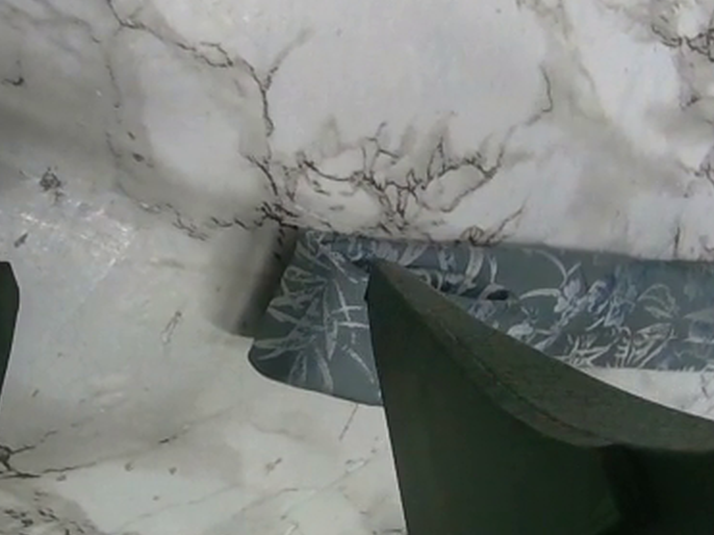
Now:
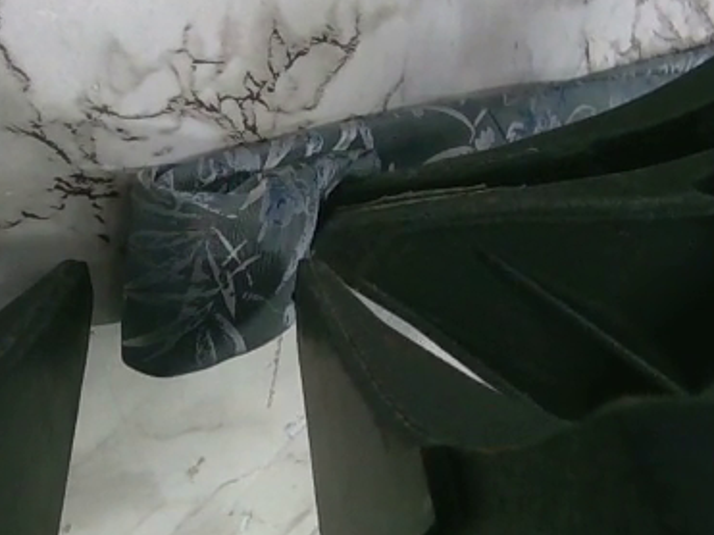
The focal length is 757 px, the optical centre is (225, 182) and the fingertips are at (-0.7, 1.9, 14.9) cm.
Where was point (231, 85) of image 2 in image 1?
[398, 175]
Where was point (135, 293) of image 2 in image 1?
[273, 309]
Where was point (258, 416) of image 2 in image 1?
[330, 443]
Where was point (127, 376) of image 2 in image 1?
[248, 368]
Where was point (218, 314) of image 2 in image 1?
[317, 348]
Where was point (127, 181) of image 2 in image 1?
[303, 224]
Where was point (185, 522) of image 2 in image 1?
[250, 508]
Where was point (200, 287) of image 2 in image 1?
[310, 320]
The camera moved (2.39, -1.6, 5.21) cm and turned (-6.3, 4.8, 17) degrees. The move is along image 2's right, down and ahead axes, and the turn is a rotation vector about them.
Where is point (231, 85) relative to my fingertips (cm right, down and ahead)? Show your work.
Match in image 1: (398, 175)
Lens distortion: small
Without the rotation = (398, 175) rotated by (6.3, -4.8, -17) degrees = (313, 52)
Shift in x = 313 - 231 = 82 px
Pixels from centre = 313 - 225 = 88 px
Depth = (focal length × move right - pixels from centre × move ahead) / shift = (757 × 2.39 - 88 × 5.21) / 82 = (1809.23 - 458.48) / 82 = 1350.75 / 82 = 16.5 cm
Right of the camera = (x - centre x) × depth / focal length = (231 - 225) × 16.5 / 757 = 0.1 cm
Down from the camera = (y - centre y) × depth / focal length = (85 - 182) × 16.5 / 757 = -2.1 cm
From the fingertips = (right, down, depth) - fingertips = (0.1, -2.1, 16.5) - (-0.7, 1.9, 14.9) = (0.8, -4.0, 1.6) cm
Between the fingers? no
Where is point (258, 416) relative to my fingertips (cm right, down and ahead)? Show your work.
Match in image 1: (330, 443)
Lens distortion: small
Without the rotation = (330, 443) rotated by (6.3, -4.8, -17) degrees = (321, 321)
Shift in y = 321 - 416 = -95 px
Pixels from centre = 321 - 182 = 139 px
Depth = (focal length × move down - pixels from centre × move ahead) / shift = (757 × (-1.6) - 139 × 5.21) / (-95) = (-1211.2 - 724.19) / (-95) = -1935.39 / (-95) = 20.4 cm
Right of the camera = (x - centre x) × depth / focal length = (258 - 225) × 20.4 / 757 = 0.9 cm
Down from the camera = (y - centre y) × depth / focal length = (416 - 182) × 20.4 / 757 = 6.3 cm
From the fingertips = (right, down, depth) - fingertips = (0.9, 6.3, 20.4) - (-0.7, 1.9, 14.9) = (1.6, 4.4, 5.5) cm
Between the fingers? no
